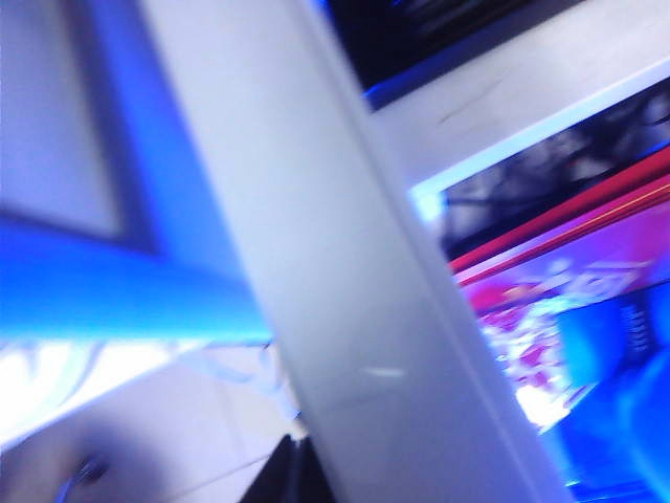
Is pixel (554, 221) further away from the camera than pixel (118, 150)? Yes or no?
Yes.
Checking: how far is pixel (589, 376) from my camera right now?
~28.3 inches.
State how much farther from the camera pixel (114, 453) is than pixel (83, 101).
~37.9 inches.
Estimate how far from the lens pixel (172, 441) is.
~49.8 inches.
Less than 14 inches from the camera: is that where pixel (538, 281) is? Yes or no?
No.
